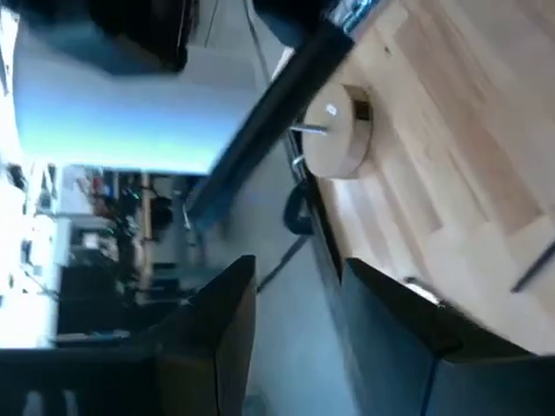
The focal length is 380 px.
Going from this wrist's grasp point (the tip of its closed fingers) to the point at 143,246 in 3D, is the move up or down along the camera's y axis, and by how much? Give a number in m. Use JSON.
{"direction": "down", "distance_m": 0.418}

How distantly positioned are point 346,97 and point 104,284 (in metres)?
4.165

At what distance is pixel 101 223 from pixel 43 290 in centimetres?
96.3

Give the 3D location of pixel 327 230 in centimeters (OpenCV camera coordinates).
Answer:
(7.9, 3.6, 59.3)

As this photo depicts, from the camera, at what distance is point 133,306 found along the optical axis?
401.6 centimetres

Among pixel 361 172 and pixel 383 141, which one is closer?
pixel 383 141

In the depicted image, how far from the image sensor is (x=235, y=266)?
0.095 meters

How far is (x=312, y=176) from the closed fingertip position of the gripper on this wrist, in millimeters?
547

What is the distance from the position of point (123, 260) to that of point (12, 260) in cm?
121.6

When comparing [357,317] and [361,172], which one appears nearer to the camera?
[357,317]

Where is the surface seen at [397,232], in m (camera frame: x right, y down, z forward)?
(0.145, 0.030, 0.456)

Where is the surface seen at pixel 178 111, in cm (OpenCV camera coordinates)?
(-10.9, -10.6, 41.0)

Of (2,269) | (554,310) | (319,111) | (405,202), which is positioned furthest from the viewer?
(2,269)

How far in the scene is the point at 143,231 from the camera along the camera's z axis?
4264mm

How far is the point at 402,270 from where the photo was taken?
443 mm

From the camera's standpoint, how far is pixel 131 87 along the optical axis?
15.21 inches

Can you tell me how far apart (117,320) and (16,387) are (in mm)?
4435

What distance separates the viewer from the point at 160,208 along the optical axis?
433.1 cm

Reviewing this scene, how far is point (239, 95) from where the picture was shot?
0.430 m

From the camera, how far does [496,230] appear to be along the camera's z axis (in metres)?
0.338

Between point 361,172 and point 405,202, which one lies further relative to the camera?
point 361,172

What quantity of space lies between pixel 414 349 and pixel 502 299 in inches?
12.61

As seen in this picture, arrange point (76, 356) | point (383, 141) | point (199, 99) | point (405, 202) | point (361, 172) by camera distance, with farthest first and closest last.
point (361, 172), point (383, 141), point (405, 202), point (199, 99), point (76, 356)

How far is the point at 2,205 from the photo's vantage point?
4.101 meters

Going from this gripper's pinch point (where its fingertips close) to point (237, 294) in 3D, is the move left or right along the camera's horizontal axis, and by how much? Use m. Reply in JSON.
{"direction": "left", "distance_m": 0.017}

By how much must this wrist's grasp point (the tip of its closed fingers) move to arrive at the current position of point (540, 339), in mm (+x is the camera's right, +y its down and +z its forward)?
(201, 85, 189)

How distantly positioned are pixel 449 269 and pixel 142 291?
4130 mm
